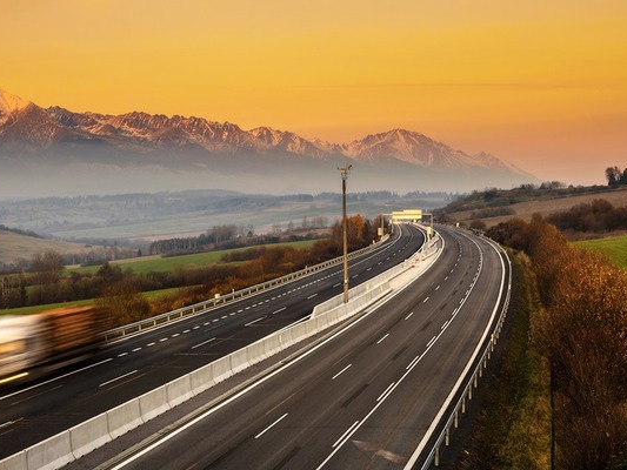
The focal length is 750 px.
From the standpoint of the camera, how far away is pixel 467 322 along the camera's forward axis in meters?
61.6

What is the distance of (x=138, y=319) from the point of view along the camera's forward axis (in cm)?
6715

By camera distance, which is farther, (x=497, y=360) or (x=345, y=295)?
(x=345, y=295)

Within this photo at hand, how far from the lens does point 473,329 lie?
5832 cm

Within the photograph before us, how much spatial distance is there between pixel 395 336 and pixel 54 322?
24.7m

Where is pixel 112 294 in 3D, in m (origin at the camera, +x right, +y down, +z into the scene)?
(-19.41, 5.74, 72.49)

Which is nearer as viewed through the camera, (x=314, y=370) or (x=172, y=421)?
(x=172, y=421)

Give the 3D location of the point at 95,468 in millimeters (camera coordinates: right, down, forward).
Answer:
(-7817, 8387, 26983)

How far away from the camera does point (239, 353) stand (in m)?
43.7

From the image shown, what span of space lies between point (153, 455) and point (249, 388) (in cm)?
1126

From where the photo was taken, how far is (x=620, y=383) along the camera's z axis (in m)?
46.0

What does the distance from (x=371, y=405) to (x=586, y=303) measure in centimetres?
2027

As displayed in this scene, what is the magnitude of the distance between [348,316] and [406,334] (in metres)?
8.81

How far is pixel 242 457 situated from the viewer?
28.2m

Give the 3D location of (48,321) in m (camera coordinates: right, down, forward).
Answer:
(-14.65, 4.79, 41.57)

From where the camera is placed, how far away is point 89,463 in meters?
27.5

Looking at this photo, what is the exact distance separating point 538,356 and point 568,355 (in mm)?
11734

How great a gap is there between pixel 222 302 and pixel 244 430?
45.3 meters

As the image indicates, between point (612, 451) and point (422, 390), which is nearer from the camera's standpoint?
point (612, 451)

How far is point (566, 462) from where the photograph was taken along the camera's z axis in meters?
32.0

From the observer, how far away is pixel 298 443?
98.5 feet

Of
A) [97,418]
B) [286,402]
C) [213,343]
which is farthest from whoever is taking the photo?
[213,343]

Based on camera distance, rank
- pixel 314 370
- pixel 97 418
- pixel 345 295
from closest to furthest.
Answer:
pixel 97 418
pixel 314 370
pixel 345 295
